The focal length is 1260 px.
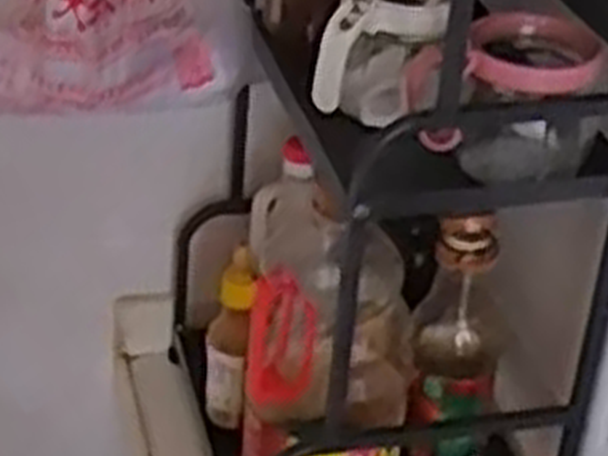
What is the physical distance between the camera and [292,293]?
2.833 feet

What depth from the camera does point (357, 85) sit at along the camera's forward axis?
0.801 metres

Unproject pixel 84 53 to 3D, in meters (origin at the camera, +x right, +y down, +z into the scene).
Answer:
(-0.152, -0.121, 0.857)

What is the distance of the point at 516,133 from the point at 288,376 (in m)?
0.239

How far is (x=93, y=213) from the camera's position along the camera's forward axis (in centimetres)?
108.2

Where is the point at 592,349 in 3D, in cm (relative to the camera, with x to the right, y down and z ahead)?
(18.5, 7.8, 84.3)

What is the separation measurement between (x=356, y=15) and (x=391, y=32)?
0.096 feet

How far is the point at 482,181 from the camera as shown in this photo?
0.764 m

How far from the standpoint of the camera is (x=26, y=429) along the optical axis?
4.200 ft

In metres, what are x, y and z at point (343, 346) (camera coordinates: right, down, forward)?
(0.023, 0.073, 0.789)

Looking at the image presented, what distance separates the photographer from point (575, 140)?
76.7 centimetres

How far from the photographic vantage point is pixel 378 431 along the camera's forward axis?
33.67 inches

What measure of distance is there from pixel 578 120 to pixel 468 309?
175 mm

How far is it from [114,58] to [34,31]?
0.062 m

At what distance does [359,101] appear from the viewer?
0.808 m

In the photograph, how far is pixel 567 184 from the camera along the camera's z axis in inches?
30.49
